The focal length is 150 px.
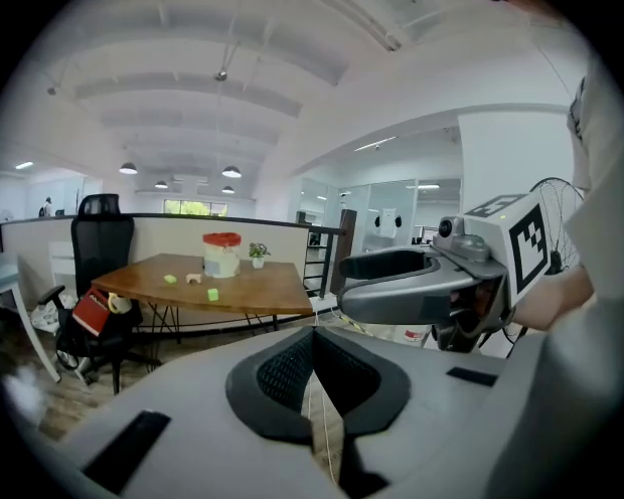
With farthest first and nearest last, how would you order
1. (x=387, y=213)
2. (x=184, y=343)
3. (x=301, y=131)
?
(x=387, y=213) → (x=301, y=131) → (x=184, y=343)

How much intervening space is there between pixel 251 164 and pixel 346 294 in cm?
642.6

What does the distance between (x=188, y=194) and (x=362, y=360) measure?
7.187m

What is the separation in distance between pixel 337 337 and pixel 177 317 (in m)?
1.319

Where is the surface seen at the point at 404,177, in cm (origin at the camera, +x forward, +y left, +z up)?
(288.6, -203.4, 160.3)

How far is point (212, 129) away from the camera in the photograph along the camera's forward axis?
10.016ft

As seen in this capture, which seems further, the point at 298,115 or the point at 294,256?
the point at 298,115

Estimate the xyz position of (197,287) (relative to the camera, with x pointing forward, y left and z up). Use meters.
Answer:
(0.521, 0.461, -0.151)

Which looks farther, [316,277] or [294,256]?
[316,277]

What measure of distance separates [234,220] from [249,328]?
97.3 cm

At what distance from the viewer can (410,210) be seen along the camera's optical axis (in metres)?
2.892

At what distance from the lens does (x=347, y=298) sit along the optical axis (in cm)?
10.1

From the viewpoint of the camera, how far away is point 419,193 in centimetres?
298.6

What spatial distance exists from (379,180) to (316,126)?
1.962 m

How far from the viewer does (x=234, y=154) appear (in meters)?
4.440

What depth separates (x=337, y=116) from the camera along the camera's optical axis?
6.283ft

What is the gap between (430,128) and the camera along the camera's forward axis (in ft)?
3.565

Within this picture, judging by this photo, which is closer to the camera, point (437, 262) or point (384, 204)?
point (437, 262)

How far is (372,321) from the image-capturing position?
0.095 meters

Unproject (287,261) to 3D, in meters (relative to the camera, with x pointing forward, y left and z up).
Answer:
(1.419, 0.233, -0.109)

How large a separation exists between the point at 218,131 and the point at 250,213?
128.12 inches

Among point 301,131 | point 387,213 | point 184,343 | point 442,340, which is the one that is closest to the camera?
point 442,340

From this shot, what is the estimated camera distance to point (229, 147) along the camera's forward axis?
4.025 m
